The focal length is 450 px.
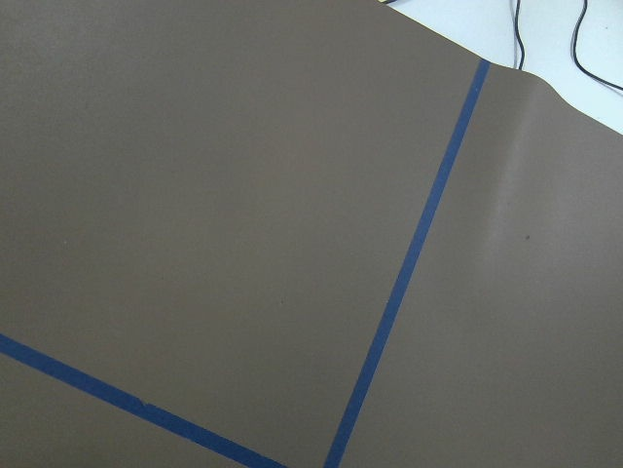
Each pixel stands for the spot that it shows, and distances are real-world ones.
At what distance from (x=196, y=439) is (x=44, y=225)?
0.180 meters

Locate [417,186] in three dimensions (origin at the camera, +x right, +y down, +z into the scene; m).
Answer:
(0.089, -0.041, 0.381)

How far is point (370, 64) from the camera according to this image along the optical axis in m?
0.403

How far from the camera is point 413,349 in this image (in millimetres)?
345

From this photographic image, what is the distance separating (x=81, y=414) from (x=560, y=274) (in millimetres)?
383

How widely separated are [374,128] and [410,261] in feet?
0.389

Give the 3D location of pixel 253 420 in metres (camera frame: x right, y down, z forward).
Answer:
(-0.040, 0.127, 0.310)

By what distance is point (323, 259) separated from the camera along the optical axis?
0.349 meters

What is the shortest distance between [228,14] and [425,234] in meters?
0.252

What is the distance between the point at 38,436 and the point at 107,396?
4.5 cm

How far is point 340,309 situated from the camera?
0.342 metres

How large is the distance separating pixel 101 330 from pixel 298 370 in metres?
0.138

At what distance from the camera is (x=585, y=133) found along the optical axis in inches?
17.01

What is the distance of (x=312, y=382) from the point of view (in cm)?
32.4

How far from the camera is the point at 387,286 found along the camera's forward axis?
1.160ft

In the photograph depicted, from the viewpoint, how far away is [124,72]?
1.167 ft

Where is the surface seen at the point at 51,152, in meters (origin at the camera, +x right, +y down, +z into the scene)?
(-0.190, -0.061, 0.329)

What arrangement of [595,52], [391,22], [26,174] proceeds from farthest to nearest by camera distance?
[595,52], [391,22], [26,174]

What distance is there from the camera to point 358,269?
352mm

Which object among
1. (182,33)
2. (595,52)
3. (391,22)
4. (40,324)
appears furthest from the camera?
(595,52)

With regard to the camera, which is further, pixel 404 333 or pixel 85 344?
pixel 404 333

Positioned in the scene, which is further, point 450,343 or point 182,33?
point 182,33

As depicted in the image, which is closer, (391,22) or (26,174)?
(26,174)
